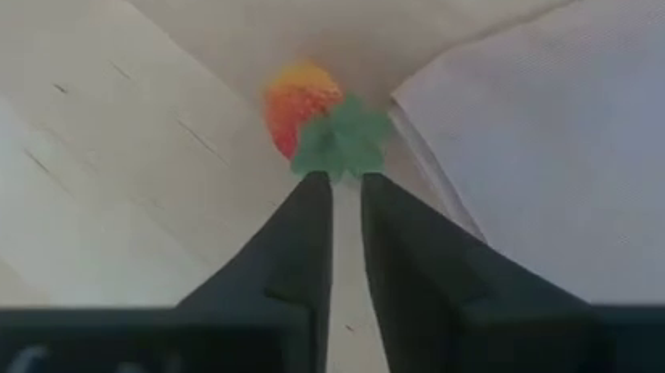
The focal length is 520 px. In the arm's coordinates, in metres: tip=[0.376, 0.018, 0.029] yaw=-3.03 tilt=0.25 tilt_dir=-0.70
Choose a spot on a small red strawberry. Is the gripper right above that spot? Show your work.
Small red strawberry: pixel (300, 106)
Spot straight below the gripper: (369, 156)
Offset right in the picture ≈ -0.017 m
Offset up in the picture ≈ 0.016 m
Picture right, in the arm's axes = (cos(yaw), sin(yaw)) = (cos(-3.03), sin(-3.03)) = (-0.994, -0.111)
Picture up, in the arm's axes = (-sin(yaw), cos(yaw)) = (0.111, -0.994)
Move = offset right × picture right + offset up × picture up = -0.017 × (-0.994, -0.111) + 0.016 × (0.111, -0.994) = (0.019, -0.014) m
Goal = tip + move = (0.376, 0.018) + (0.019, -0.014) = (0.395, 0.004) m
Distance to move = √(0.019² + (-0.014)²) = 0.024 m
Lined up (within 0.02 m)? 0.024 ≥ 0.02, so no
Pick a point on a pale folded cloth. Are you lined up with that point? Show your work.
Pale folded cloth: pixel (630, 111)
Spot straight below the gripper: (369, 156)
Offset right in the picture ≈ 0.062 m
Offset up in the picture ≈ 0.017 m
Picture right, in the arm's axes = (cos(yaw), sin(yaw)) = (cos(-3.03), sin(-3.03)) = (-0.994, -0.111)
Picture up, in the arm's axes = (-sin(yaw), cos(yaw)) = (0.111, -0.994)
Move = offset right × picture right + offset up × picture up = 0.062 × (-0.994, -0.111) + 0.017 × (0.111, -0.994) = (-0.060, -0.024) m
Goal = tip + move = (0.376, 0.018) + (-0.060, -0.024) = (0.316, -0.006) m
Distance to move = √((-0.060)² + (-0.024)²) = 0.065 m
Lined up (within 0.02 m)? 0.065 ≥ 0.02, so no
